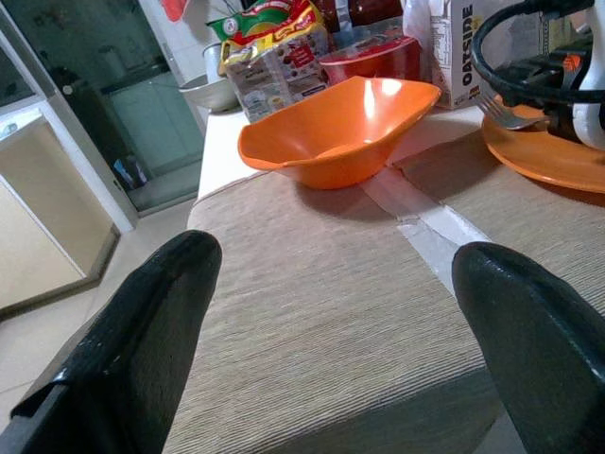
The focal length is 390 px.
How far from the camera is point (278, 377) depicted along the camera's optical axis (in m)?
0.212

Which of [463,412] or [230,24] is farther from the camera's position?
[230,24]

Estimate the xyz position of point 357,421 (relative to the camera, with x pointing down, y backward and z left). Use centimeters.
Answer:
(9.6, -18.7, -2.6)

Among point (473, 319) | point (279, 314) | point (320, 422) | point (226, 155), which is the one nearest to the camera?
point (473, 319)

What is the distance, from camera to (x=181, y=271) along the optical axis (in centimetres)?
7.9

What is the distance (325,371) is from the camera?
20.7 cm

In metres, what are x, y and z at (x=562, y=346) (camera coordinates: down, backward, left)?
(0.020, -0.063, -0.043)

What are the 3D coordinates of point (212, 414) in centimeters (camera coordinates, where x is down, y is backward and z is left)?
(10.1, -20.4, 4.9)

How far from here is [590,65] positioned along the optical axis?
0.237 m

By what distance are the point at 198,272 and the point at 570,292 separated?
75 mm

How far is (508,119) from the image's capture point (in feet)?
1.168

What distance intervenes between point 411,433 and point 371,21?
51.2cm

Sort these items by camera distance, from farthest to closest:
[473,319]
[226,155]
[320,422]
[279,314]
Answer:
[226,155] > [279,314] > [320,422] > [473,319]

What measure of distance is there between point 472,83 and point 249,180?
0.284 meters

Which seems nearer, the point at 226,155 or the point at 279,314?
the point at 279,314

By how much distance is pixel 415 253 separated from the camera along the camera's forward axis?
0.264 meters

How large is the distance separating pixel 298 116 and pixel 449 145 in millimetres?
172

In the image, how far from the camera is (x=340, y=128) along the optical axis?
441 mm

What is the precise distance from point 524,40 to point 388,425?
49.2 cm

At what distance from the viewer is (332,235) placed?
311mm

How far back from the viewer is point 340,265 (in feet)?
0.908

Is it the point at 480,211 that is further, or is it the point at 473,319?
the point at 480,211

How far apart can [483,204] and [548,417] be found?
0.240 m
